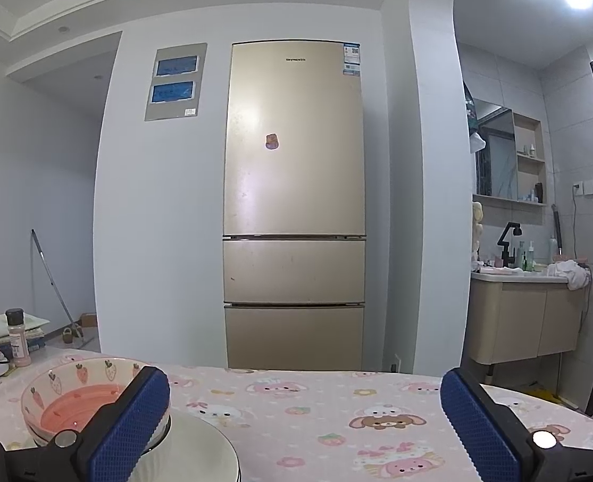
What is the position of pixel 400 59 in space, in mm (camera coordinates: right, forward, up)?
(509, 1404, 923)

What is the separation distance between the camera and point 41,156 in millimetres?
2307

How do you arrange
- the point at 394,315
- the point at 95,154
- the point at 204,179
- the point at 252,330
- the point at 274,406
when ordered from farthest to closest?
the point at 95,154, the point at 204,179, the point at 394,315, the point at 252,330, the point at 274,406

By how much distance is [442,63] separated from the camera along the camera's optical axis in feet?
4.012

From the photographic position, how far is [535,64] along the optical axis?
1.616 m

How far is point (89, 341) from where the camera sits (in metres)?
2.521

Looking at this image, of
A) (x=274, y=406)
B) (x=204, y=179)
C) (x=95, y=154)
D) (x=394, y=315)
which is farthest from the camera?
(x=95, y=154)

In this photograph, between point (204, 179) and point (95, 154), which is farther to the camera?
point (95, 154)

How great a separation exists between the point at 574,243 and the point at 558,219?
0.221 metres

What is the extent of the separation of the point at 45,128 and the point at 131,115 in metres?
1.618

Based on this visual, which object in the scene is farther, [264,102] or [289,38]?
[289,38]

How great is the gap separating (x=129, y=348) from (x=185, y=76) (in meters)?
1.600

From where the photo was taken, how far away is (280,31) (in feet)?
5.439

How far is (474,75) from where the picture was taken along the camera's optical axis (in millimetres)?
1670

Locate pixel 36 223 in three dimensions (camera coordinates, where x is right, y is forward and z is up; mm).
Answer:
(-2400, 2314, 237)

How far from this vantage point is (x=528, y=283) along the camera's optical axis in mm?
1218

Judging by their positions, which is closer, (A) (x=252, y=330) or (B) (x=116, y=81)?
(A) (x=252, y=330)

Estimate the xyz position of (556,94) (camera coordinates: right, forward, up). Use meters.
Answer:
(1.740, 1.530, 1.065)

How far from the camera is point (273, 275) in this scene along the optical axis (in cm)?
115.1

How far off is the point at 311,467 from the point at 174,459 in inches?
5.39

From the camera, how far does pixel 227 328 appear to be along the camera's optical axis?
3.774 ft

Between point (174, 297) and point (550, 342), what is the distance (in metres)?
2.014

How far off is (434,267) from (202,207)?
1.163 metres
